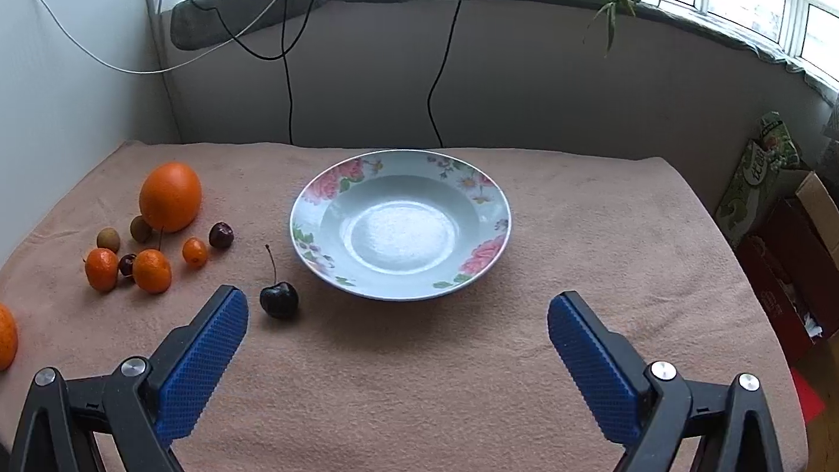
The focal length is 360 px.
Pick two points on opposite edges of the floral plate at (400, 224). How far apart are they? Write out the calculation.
True size ~ 17.4 cm
Opposite edges: (290, 225), (510, 225)
Apparent size = 510 - 290 = 220 px
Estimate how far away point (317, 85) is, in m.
0.535
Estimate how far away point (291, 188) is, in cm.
37.1
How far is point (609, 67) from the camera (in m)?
0.475
